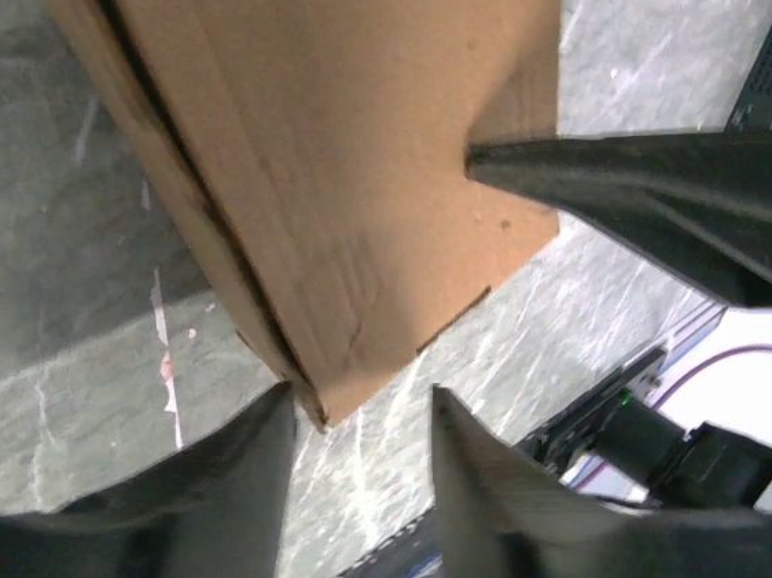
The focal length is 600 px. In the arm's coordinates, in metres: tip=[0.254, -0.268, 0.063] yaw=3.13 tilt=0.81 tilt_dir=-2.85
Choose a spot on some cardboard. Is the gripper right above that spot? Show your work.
Cardboard: pixel (301, 103)
Spot straight below the gripper: (356, 391)
Offset right in the image ≈ -0.010 m
Offset up in the image ≈ 0.074 m
Image right, in the arm's axes = (cos(yaw), sin(yaw)) = (cos(3.13), sin(3.13)) = (-1.000, 0.012)
Image up, in the arm's axes = (-sin(yaw), cos(yaw)) = (-0.012, -1.000)
Move = offset right · image right + offset up · image up = -0.010 · (-1.000, 0.012) + 0.074 · (-0.012, -1.000) = (0.009, -0.074) m
Target = tip + move = (0.254, -0.268) + (0.009, -0.074) = (0.263, -0.342) m
Length of the move = √(0.009² + (-0.074)²) = 0.075 m
Lined up (within 0.02 m)? 0.075 ≥ 0.02, so no
